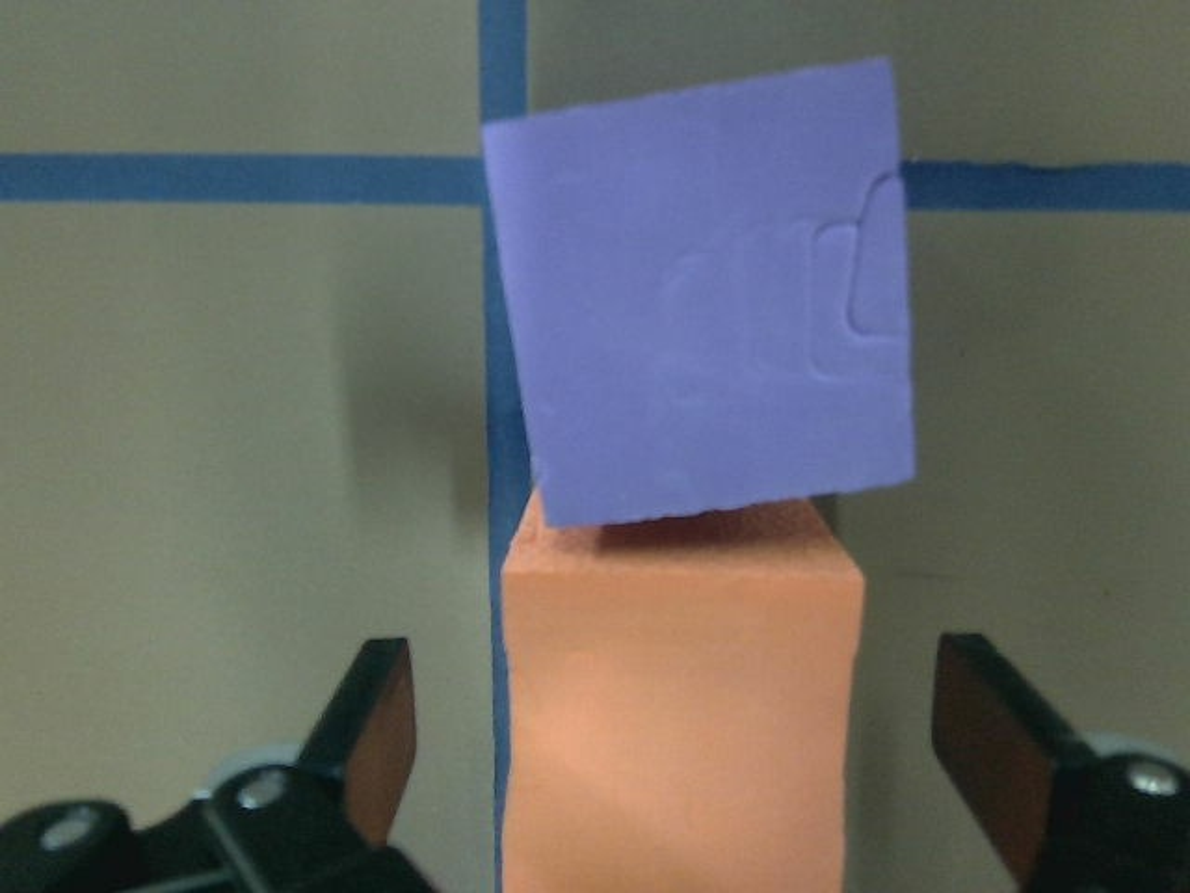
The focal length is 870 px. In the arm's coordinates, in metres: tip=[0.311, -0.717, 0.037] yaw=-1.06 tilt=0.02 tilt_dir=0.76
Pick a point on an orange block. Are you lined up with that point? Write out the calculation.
Orange block: at (683, 646)
Spot straight below the gripper: (672, 654)
Offset right in the image ≈ 0.000 m
Offset up in the image ≈ 0.010 m
Image right, in the arm's axes = (cos(yaw), sin(yaw)) = (cos(-1.06), sin(-1.06)) = (0.489, -0.872)
Image up, in the arm's axes = (-sin(yaw), cos(yaw)) = (0.872, 0.489)
Move = offset right × image right + offset up × image up = 0.000 × (0.489, -0.872) + 0.010 × (0.872, 0.489) = (0.009, 0.005) m
Target = tip + move = (0.311, -0.717) + (0.009, 0.005) = (0.320, -0.712) m
Distance to move = √(0.009² + 0.005²) = 0.010 m
Lined up (within 0.02 m)? 0.010 < 0.02, so yes
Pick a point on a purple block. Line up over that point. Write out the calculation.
Purple block: at (700, 240)
Spot straight below the gripper: (672, 654)
Offset right in the image ≈ 0.003 m
Offset up in the image ≈ 0.073 m
Image right, in the arm's axes = (cos(yaw), sin(yaw)) = (cos(-1.06), sin(-1.06)) = (0.489, -0.872)
Image up, in the arm's axes = (-sin(yaw), cos(yaw)) = (0.872, 0.489)
Move = offset right × image right + offset up × image up = 0.003 × (0.489, -0.872) + 0.073 × (0.872, 0.489) = (0.065, 0.033) m
Target = tip + move = (0.311, -0.717) + (0.065, 0.033) = (0.376, -0.684) m
Distance to move = √(0.065² + 0.033²) = 0.073 m
Already lined up (within 0.02 m)? 0.073 ≥ 0.02, so no
